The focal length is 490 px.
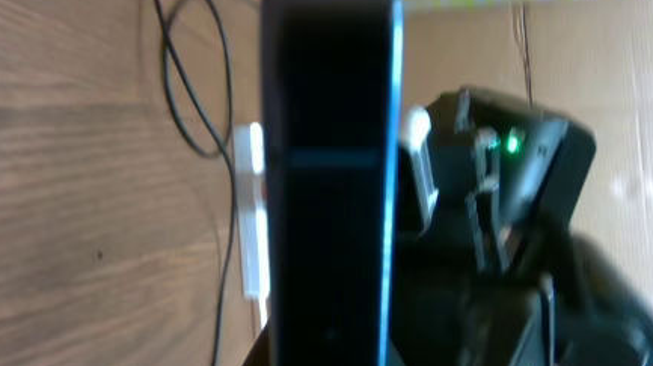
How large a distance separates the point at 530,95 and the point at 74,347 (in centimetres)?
85.8

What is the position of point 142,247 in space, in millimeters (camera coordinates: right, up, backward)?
(-140, -49, -378)

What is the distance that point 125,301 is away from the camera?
35.5 cm

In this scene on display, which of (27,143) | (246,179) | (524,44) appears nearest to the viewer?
(27,143)

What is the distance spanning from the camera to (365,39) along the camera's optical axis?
0.046m

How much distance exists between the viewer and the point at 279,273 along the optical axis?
5.6cm

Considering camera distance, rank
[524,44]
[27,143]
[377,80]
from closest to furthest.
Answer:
[377,80] → [27,143] → [524,44]

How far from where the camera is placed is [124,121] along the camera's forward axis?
0.362m

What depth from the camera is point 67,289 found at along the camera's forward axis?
294 mm

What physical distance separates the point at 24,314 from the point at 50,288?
2.1 centimetres

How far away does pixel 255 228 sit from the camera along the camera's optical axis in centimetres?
58.4

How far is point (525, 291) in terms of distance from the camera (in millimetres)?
172

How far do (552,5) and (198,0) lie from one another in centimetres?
70.1

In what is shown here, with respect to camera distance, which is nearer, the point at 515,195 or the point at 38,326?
the point at 515,195

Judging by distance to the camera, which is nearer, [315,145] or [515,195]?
[315,145]

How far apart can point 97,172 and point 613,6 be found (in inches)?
36.85

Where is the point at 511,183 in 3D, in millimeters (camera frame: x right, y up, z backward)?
(91, 0, -240)

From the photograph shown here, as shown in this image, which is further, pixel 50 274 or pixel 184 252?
pixel 184 252

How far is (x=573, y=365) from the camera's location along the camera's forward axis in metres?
0.254

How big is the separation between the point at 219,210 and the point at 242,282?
101 millimetres

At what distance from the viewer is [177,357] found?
16.70 inches

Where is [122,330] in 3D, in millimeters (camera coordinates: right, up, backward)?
(-142, -103, -349)

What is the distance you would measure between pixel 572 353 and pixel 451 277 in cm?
10.9
